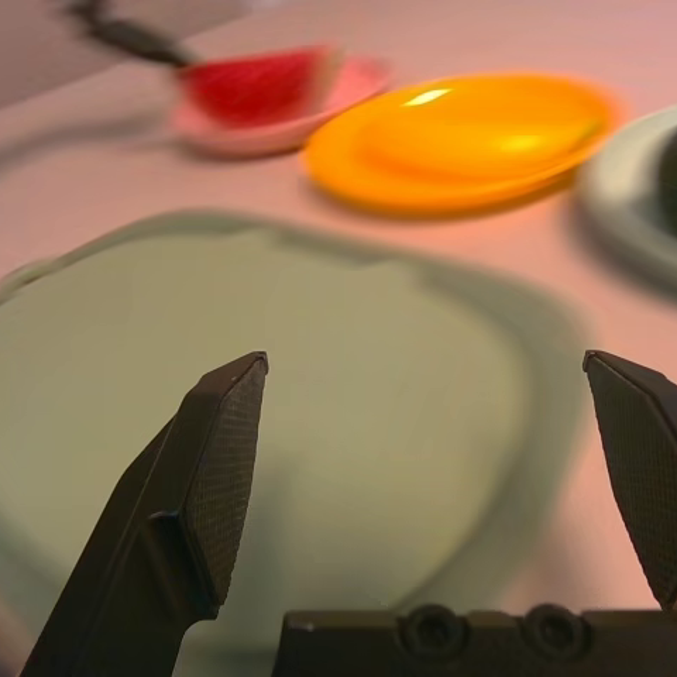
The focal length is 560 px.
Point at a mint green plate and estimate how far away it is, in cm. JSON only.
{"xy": [421, 408], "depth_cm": 21.0}
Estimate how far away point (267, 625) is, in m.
0.160
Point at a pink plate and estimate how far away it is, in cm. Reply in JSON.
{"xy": [364, 76], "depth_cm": 46.2}
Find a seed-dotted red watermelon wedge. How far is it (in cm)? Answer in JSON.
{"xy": [272, 88], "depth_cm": 41.9}
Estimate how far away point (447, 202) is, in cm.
29.5
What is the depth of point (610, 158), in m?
0.290
